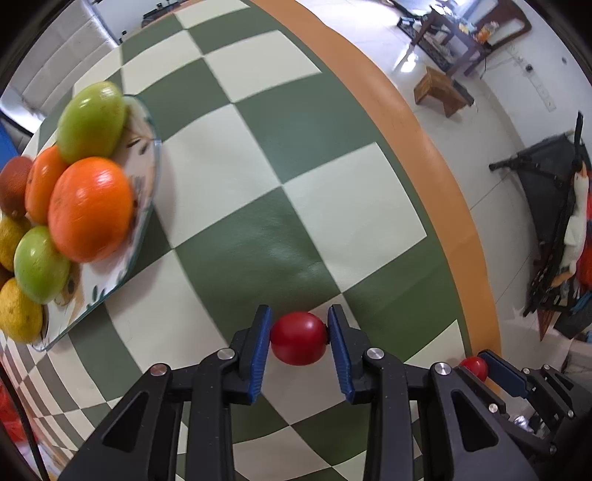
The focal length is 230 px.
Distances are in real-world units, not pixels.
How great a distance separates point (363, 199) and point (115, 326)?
0.699 feet

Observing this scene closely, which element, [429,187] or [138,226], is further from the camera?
[429,187]

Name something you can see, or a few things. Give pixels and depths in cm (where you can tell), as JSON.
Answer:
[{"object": "small red fruit", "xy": [299, 339], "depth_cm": 11.0}, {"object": "glass plate", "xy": [150, 174]}]

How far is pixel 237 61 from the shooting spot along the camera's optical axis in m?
0.139

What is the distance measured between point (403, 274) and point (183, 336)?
0.525ft

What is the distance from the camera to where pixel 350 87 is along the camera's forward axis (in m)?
0.145

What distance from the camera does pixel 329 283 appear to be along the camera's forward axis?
14.3cm

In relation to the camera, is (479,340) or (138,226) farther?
(479,340)

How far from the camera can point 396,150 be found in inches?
5.77

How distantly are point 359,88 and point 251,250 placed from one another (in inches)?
6.05

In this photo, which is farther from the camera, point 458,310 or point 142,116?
point 458,310

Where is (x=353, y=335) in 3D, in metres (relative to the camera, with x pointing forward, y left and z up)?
(0.092, -0.024, -0.036)

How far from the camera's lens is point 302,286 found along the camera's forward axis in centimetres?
14.2

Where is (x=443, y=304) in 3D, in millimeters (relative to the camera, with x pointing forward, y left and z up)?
(150, -115, -42)

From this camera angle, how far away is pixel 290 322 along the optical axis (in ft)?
0.378

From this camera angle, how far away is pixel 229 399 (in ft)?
0.213

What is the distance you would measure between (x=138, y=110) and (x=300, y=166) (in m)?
0.127

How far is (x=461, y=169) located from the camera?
0.931 metres
